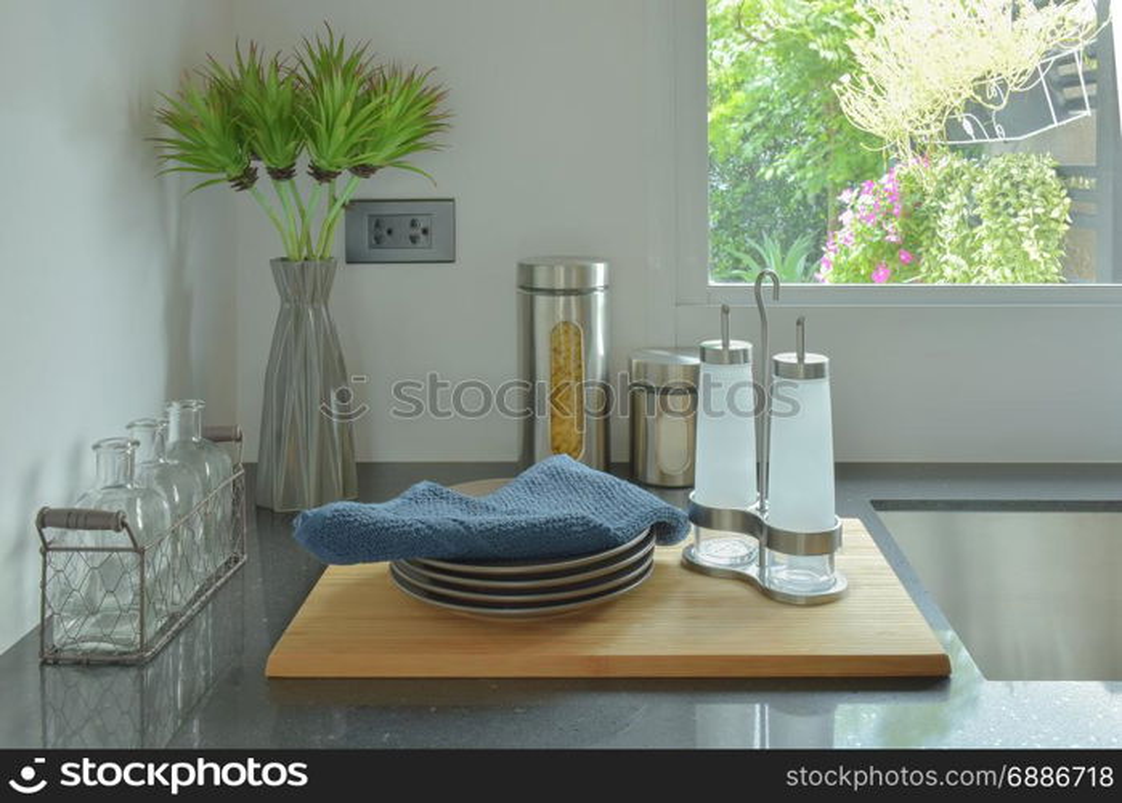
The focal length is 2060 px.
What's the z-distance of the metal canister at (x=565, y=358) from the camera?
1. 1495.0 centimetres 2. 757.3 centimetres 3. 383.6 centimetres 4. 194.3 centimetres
4. 194.3 centimetres
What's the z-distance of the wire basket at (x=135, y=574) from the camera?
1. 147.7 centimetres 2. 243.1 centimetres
1. 147.7 centimetres
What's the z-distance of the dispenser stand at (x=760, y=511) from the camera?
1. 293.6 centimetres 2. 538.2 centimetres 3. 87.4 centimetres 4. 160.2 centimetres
4. 160.2 centimetres
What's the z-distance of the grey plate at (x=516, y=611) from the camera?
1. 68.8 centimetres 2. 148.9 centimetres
2. 148.9 centimetres
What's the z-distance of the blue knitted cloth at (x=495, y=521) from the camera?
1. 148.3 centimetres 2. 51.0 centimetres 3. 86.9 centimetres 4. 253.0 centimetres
1. 148.3 centimetres
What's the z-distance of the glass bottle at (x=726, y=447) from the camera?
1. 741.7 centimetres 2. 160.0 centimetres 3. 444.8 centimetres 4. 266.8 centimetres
2. 160.0 centimetres
